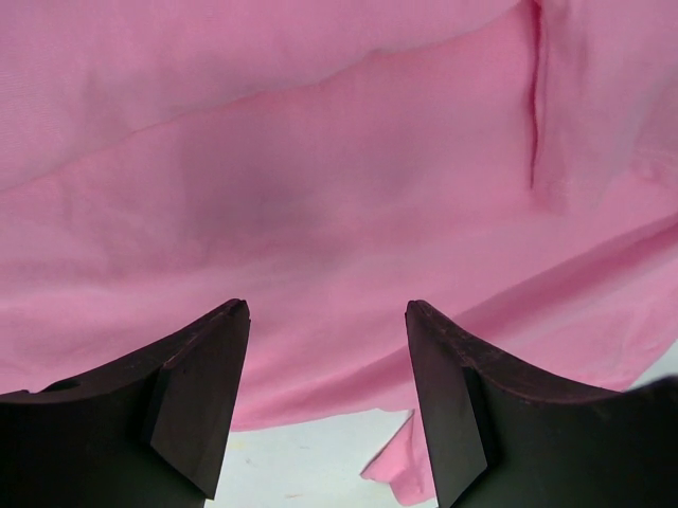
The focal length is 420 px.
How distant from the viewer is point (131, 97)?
0.13 meters

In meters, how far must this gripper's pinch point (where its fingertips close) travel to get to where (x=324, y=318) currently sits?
0.06

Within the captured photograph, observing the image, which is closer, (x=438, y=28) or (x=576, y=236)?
(x=438, y=28)

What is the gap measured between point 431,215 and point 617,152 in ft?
0.31

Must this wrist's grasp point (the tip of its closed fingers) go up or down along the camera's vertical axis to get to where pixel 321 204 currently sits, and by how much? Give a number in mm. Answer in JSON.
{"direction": "up", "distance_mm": 39}

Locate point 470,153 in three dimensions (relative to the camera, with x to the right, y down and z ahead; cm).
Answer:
(5.4, -4.4, 17.3)

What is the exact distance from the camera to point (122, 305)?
0.17 metres

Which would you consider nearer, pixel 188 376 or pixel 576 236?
pixel 188 376

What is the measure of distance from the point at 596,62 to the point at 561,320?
0.477 ft

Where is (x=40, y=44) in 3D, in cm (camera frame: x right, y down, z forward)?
(-8.3, -5.9, 11.3)

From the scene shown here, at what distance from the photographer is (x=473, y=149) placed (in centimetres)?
17.2

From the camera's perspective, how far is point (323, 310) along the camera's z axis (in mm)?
201

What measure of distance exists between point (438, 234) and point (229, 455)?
187mm

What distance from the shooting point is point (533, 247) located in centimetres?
21.5

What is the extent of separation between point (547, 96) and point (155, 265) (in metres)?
0.17

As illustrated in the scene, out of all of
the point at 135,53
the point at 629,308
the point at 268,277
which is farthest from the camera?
the point at 629,308

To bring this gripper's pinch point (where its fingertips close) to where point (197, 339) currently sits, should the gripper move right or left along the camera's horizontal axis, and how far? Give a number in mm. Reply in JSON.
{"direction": "left", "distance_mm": 30}

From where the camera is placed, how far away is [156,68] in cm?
12.3

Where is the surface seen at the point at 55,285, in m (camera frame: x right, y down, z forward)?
(-0.107, 0.009, 0.154)

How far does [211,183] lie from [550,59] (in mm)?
137

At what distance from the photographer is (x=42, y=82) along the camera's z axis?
0.12 meters

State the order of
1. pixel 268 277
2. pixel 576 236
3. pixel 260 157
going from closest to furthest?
pixel 260 157 < pixel 268 277 < pixel 576 236

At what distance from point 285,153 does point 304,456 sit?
215mm

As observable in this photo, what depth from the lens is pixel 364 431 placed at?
0.28 metres

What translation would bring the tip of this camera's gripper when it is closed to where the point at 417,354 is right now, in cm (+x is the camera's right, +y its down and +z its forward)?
(3.0, 1.3, -1.9)

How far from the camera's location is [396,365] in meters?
0.23
